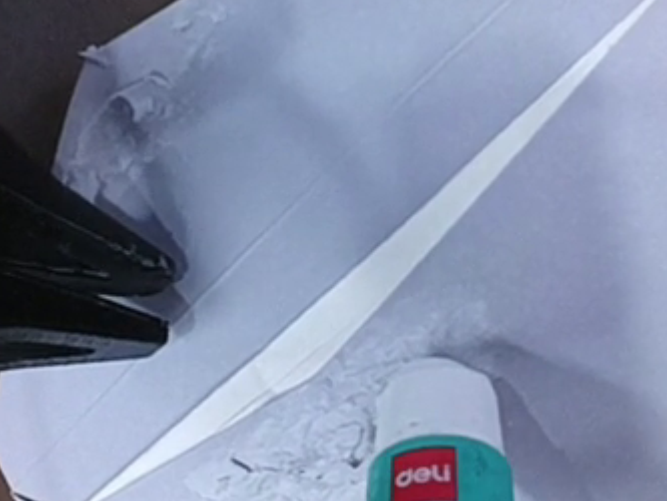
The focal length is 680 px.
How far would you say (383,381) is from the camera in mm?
129

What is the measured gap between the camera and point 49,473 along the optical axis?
0.173 m

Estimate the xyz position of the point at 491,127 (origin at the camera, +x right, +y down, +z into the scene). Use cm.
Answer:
(2.8, -2.2, 11.6)

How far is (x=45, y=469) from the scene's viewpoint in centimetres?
17.3

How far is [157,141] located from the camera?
14.5cm

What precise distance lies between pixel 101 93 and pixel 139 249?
4.3 centimetres

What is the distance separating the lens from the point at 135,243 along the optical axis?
13.3 centimetres

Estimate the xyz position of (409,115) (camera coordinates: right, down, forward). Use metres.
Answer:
(0.014, -0.025, 0.122)

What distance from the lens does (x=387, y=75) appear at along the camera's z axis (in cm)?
12.3

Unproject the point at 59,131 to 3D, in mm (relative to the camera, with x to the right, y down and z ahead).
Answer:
(-68, -28, 158)

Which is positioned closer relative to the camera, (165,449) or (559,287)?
(559,287)

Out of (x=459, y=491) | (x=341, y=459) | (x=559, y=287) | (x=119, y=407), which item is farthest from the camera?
(x=119, y=407)

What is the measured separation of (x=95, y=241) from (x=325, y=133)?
1.92 inches

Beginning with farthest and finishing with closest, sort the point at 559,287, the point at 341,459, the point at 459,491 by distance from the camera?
the point at 341,459 → the point at 559,287 → the point at 459,491

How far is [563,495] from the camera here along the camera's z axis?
0.388ft

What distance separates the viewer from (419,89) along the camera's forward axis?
120 millimetres

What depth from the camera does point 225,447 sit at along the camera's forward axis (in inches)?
5.74

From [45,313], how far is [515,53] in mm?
94

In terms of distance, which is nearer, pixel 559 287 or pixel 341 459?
pixel 559 287

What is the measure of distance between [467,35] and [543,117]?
0.067ft

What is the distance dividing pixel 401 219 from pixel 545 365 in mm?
38

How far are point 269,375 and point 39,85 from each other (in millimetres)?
94
